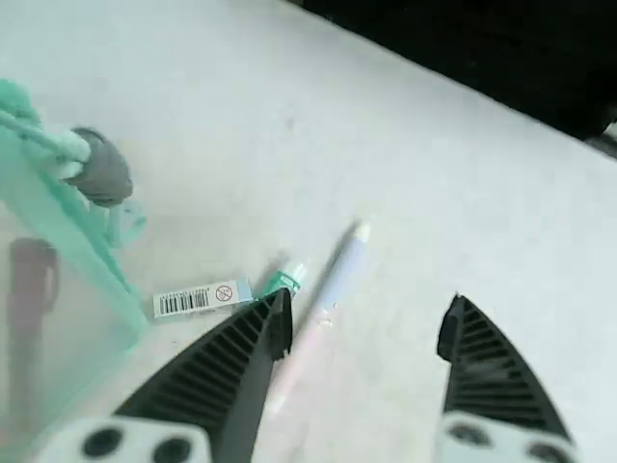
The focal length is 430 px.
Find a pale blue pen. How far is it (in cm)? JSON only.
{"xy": [348, 262], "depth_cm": 31.7}
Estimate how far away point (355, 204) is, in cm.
33.9
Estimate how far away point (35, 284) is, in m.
0.279
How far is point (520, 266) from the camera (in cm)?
34.5
